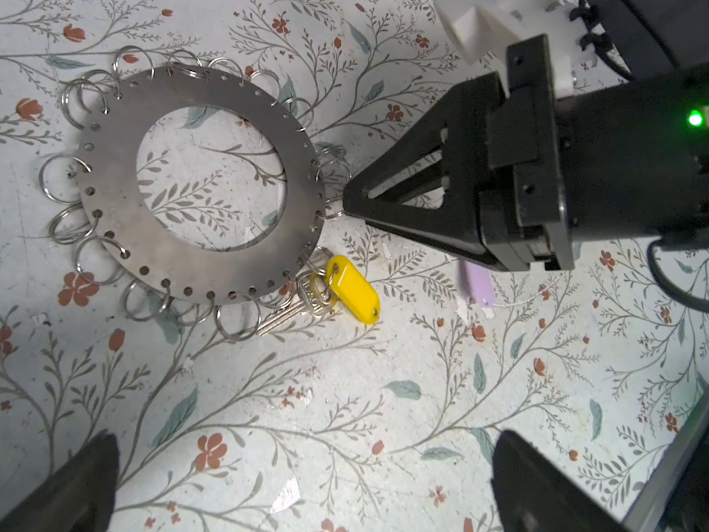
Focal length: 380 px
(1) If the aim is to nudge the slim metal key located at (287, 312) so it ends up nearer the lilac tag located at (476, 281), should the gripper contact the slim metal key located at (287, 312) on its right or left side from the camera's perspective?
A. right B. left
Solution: B
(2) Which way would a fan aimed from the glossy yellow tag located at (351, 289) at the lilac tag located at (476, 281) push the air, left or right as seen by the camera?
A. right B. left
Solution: A
